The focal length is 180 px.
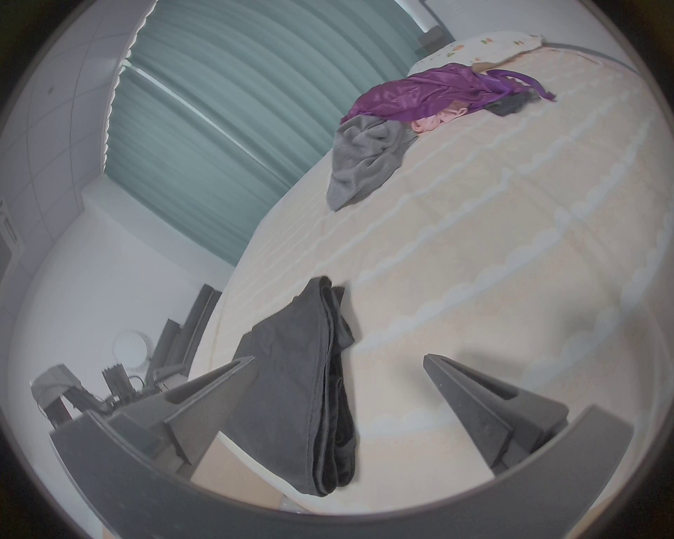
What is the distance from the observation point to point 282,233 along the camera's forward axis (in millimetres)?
649

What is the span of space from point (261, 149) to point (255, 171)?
0.220 metres

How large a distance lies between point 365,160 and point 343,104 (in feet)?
4.280

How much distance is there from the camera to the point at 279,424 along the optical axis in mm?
161

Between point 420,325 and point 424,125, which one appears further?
point 424,125

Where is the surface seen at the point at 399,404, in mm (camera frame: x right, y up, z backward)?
(47, -102, -114)

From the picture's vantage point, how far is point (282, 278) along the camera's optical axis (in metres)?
0.405

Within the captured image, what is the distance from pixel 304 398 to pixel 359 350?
0.076 meters

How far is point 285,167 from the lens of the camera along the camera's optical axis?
4.822 ft

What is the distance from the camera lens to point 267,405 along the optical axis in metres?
0.191

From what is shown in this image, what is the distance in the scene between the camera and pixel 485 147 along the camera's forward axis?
168 millimetres

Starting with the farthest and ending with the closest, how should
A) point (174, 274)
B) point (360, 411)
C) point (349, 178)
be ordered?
point (174, 274)
point (349, 178)
point (360, 411)

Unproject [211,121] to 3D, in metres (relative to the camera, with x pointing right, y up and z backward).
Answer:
(-1.081, 1.280, -1.097)

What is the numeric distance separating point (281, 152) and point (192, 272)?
1.908 m

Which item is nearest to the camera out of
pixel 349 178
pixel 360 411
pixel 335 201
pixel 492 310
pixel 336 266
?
pixel 492 310

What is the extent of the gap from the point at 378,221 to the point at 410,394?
215 millimetres

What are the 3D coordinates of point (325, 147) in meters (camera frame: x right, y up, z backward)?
(-0.089, 1.012, -1.326)

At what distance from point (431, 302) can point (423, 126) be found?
38.4 centimetres

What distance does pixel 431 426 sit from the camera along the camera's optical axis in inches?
3.52

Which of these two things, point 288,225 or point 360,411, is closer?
point 360,411

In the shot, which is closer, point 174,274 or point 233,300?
point 233,300

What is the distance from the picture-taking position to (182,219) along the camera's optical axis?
6.171ft

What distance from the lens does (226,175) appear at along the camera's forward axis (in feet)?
4.938
